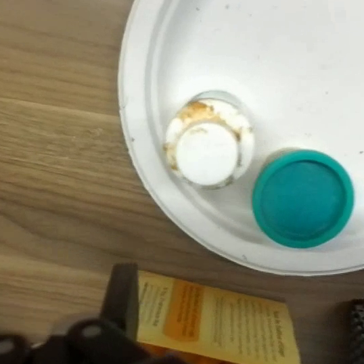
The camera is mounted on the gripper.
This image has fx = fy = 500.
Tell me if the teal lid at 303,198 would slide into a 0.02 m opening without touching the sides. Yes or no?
No.
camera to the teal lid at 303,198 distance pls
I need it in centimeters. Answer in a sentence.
From where the picture was taken, the teal lid at 303,198 is about 25.7 cm away.
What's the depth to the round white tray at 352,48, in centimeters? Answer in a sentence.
From the viewpoint of this photo, the round white tray at 352,48 is 27.7 cm away.
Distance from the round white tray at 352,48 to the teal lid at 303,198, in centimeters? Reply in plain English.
Straight-line distance, the teal lid at 303,198 to the round white tray at 352,48: 9.2 cm.
